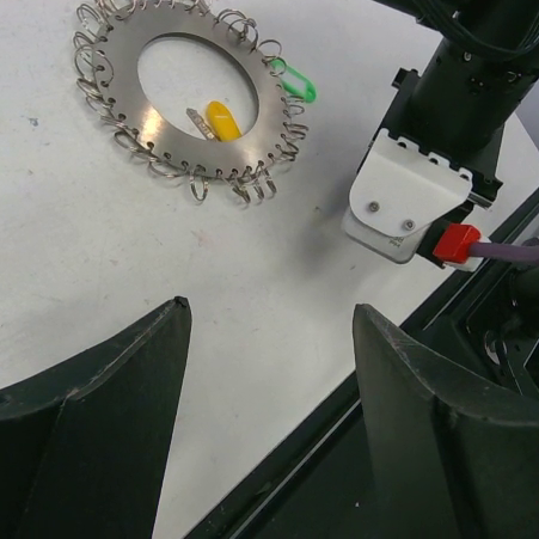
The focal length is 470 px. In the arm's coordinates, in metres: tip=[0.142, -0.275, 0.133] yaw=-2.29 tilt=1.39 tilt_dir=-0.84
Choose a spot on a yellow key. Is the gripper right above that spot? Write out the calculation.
Yellow key: pixel (221, 121)
Where the gripper would land: (142, 376)
Offset right in the picture ~ 0.024 m
Offset up in the picture ~ 0.171 m
Picture right, in the arm's axes = (cos(yaw), sin(yaw)) = (cos(-2.29), sin(-2.29)) = (-0.659, -0.752)
Picture up, in the arm's axes = (-sin(yaw), cos(yaw)) = (0.752, -0.659)
Move = offset right * picture right + offset up * picture up = 0.024 * (-0.659, -0.752) + 0.171 * (0.752, -0.659) = (0.113, -0.131) m
Goal = tip + move = (0.142, -0.275) + (0.113, -0.131) = (0.255, -0.406) m
Distance to move = sqrt(0.113**2 + (-0.131)**2) = 0.173 m
Lined up (within 0.02 m)? 0.173 >= 0.02, so no
